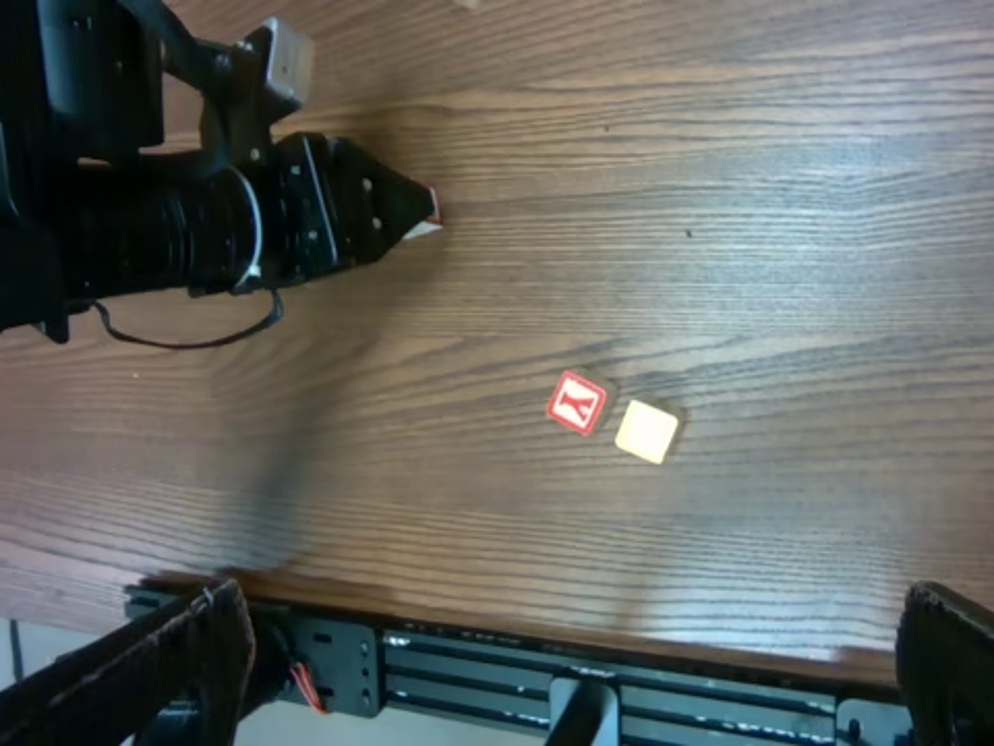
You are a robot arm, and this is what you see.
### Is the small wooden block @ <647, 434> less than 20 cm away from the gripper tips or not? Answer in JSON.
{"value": false}

